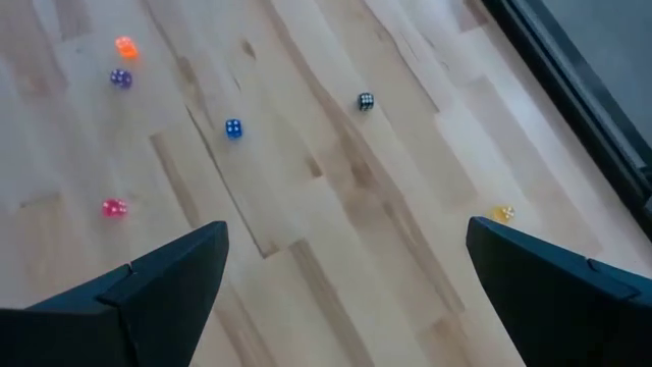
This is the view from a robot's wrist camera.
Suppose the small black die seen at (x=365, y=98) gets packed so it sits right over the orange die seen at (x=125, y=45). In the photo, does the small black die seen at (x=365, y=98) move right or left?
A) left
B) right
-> A
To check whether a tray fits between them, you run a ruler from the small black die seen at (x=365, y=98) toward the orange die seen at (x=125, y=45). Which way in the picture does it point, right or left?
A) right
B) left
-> B
